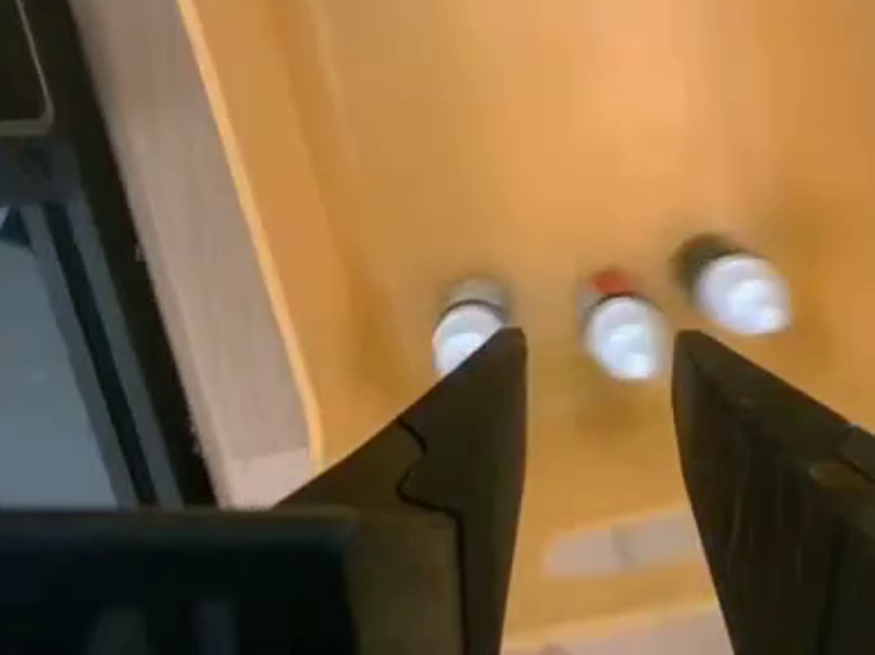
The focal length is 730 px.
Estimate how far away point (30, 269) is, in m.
0.198
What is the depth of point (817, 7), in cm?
19.2
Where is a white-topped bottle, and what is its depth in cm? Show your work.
Position in the image: (735, 285)
Edges: (677, 260), (791, 317)
Span in the image = sqrt((791 - 677)**2 + (317 - 260)**2) = 127 px
Real span ~ 3.4 cm
Distance from the camera = focal length * real span / span in the image = 730 * 3.4 / 127 = 19.5 cm
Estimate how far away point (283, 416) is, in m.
0.212
